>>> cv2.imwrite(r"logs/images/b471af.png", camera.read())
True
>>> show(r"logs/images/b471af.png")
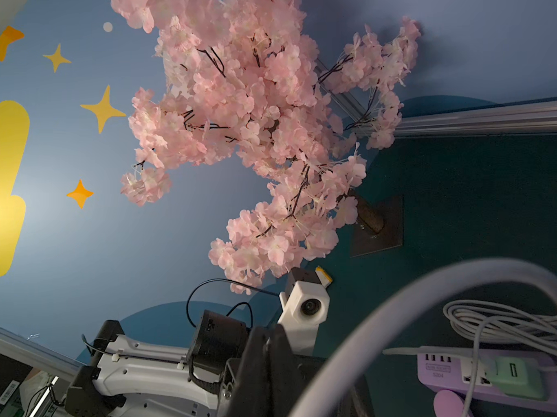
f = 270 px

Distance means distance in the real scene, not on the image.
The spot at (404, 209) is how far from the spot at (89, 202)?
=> 788mm
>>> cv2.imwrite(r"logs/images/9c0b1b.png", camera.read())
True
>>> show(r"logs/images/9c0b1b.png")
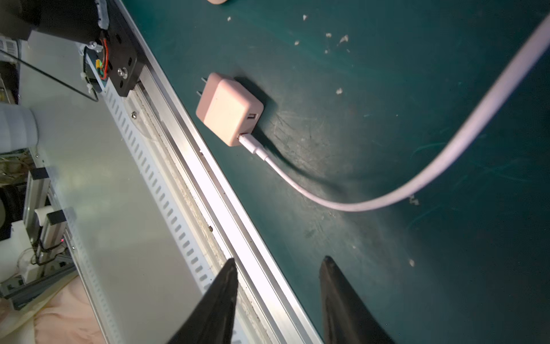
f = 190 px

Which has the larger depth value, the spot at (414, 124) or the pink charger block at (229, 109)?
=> The pink charger block at (229, 109)
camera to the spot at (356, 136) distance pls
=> 136mm
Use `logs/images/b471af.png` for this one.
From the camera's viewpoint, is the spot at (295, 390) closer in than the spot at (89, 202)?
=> Yes
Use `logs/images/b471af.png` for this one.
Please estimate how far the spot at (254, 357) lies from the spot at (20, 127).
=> 823mm
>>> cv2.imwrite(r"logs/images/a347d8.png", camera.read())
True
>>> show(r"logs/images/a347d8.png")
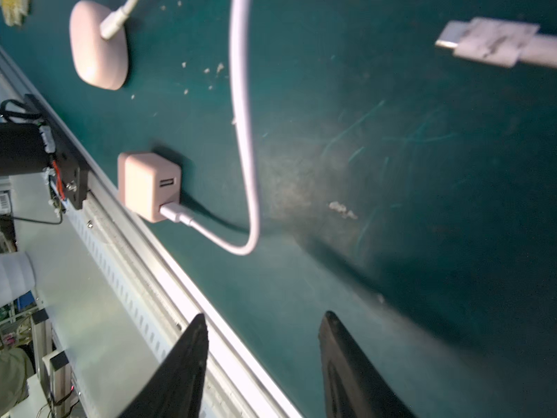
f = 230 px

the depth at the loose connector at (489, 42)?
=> 81mm
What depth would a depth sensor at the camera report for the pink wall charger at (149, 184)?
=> 161mm
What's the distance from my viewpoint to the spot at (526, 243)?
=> 90mm
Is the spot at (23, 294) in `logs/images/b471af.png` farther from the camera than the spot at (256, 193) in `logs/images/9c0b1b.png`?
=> Yes
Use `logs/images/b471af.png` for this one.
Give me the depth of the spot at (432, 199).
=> 629mm
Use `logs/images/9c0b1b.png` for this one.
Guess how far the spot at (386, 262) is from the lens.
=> 138mm
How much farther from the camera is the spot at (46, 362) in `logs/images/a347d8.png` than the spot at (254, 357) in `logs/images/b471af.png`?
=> 463mm
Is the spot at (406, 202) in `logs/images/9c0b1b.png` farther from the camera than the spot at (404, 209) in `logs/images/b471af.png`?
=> No
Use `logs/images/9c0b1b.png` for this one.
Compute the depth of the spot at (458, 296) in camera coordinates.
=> 121mm
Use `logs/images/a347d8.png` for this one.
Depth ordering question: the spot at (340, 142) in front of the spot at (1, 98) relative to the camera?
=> Yes
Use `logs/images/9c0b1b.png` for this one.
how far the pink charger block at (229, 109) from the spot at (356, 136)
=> 98mm
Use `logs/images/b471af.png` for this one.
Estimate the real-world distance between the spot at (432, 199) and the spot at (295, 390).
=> 650mm
